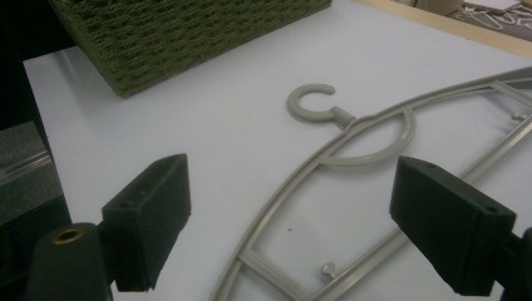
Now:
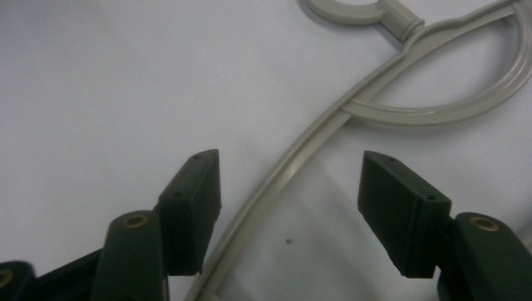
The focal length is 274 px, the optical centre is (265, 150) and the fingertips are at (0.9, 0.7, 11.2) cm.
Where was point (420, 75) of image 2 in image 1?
[357, 143]
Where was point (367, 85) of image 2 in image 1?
[326, 148]
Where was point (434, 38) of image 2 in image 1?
[361, 124]
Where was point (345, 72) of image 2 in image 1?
[316, 143]
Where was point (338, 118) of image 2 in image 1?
[312, 164]
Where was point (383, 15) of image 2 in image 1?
[334, 115]
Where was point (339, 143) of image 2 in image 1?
[314, 179]
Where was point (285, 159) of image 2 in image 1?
[282, 187]
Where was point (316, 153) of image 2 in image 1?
[300, 184]
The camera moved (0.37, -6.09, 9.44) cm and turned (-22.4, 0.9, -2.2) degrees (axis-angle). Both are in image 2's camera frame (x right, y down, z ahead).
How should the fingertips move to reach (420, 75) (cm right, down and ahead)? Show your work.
Match in image 1: (357, 143)
Lens distortion: small
With the camera's turn undone = (357, 143) rotated by (22.4, -0.9, 2.2) degrees = (363, 33)
Shift in x = 363 − 420 = -57 px
Pixels from centre = 363 − 265 = 98 px
Depth = (focal length × move right − pixels from centre × move ahead) / shift = (274 × 0.37 − 98 × 9.44) / (-57) = (101.38 − 925.12) / (-57) = -823.74 / (-57) = 14.5 cm
Right of the camera = (x − centre x) × depth / focal length = (420 − 265) × 14.5 / 274 = 8.2 cm
Down from the camera = (y − centre y) × depth / focal length = (75 − 150) × 14.5 / 274 = -4.0 cm
Offset = (right, down, depth) − fingertips = (8.2, -4.0, 14.5) − (0.9, 0.7, 11.2) = (7.3, -4.7, 3.3) cm
Between the fingers? no
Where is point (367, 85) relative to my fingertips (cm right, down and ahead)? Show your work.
Match in image 1: (326, 148)
Lens distortion: small
With the camera's turn undone = (326, 148) rotated by (22.4, -0.9, 2.2) degrees = (329, 38)
Shift in y = 38 − 85 = -47 px
Pixels from centre = 38 − 150 = -112 px
Depth = (focal length × move down − pixels from centre × move ahead) / shift = (274 × (-6.09) − (-112) × 9.44) / (-47) = (-1668.66 − (-1057.28)) / (-47) = -611.38 / (-47) = 13.0 cm
Right of the camera = (x − centre x) × depth / focal length = (367 − 265) × 13.0 / 274 = 4.8 cm
Down from the camera = (y − centre y) × depth / focal length = (85 − 150) × 13.0 / 274 = -3.1 cm
Offset = (right, down, depth) − fingertips = (4.8, -3.1, 13.0) − (0.9, 0.7, 11.2) = (3.9, -3.8, 1.8) cm
Between the fingers? no
